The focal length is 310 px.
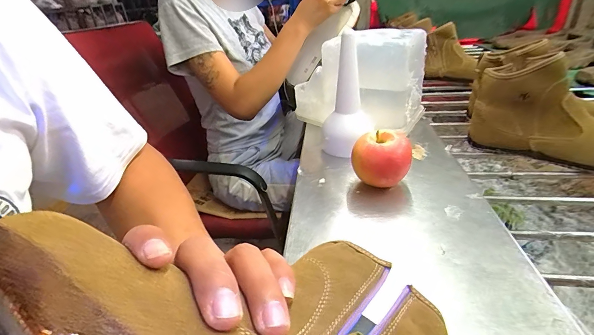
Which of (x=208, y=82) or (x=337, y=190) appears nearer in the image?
(x=337, y=190)

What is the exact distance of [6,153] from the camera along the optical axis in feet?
0.636

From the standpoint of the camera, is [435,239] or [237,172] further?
[237,172]

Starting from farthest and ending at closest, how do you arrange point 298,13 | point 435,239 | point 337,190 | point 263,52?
1. point 263,52
2. point 298,13
3. point 337,190
4. point 435,239

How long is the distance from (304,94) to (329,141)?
0.196 meters

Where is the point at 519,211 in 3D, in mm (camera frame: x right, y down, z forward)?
(482, 95, 679)

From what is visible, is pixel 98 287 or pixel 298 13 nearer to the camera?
pixel 98 287

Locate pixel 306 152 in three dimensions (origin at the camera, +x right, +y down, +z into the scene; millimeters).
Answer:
(17, -27, 552)

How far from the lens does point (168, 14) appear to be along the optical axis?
69.4 centimetres

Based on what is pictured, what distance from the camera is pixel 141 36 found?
109.5 cm

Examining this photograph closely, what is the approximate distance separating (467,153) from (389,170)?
274mm

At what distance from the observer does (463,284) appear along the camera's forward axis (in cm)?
28.5

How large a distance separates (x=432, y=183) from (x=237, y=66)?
0.542 metres

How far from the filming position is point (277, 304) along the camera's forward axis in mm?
152

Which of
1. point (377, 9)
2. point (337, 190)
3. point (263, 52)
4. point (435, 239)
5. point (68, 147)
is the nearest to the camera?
point (68, 147)

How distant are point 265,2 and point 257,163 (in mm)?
1077

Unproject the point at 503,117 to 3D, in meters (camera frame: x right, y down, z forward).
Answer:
(0.354, -0.086, 0.536)

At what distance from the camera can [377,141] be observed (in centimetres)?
41.1

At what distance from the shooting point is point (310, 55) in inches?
32.06

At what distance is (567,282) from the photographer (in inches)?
12.57

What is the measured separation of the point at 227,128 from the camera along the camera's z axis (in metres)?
0.874

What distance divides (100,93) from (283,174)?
56.3 centimetres

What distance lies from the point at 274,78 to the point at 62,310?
664mm
